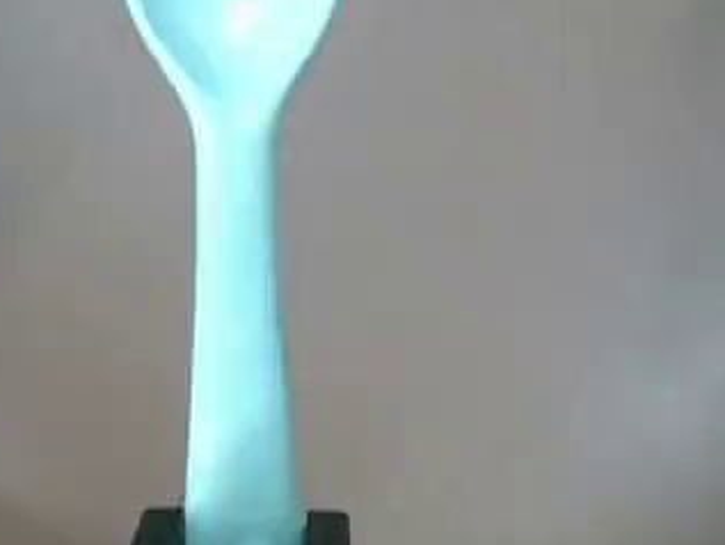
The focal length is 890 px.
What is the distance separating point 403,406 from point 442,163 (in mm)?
134

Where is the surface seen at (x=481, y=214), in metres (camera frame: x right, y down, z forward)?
(0.056, -0.028, 0.427)

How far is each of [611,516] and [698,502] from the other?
0.04m

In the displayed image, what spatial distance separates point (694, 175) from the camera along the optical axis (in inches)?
16.25

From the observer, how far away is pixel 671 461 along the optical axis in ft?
1.56

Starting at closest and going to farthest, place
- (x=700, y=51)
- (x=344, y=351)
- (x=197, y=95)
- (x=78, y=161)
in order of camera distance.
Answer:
(x=197, y=95)
(x=700, y=51)
(x=78, y=161)
(x=344, y=351)

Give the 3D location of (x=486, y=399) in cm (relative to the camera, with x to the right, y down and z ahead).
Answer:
(6.3, 6.6, 46.8)

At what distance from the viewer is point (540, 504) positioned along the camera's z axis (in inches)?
19.40

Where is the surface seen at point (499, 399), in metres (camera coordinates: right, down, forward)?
(0.070, 0.066, 0.467)

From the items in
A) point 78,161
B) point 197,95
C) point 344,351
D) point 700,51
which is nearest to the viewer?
point 197,95

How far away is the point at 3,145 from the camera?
1.405 ft

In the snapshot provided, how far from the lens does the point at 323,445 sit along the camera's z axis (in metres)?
0.49

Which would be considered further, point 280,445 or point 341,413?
point 341,413

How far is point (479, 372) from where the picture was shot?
1.515ft

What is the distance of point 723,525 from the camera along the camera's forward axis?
1.609 feet

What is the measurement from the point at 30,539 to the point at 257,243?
46.8 cm

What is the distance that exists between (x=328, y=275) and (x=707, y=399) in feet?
0.66

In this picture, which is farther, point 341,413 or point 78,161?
point 341,413

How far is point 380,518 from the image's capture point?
50.4 cm

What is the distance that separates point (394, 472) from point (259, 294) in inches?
14.76

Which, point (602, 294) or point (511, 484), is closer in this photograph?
point (602, 294)

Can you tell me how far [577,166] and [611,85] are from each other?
0.04 metres

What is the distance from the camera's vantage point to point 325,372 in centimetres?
46.8
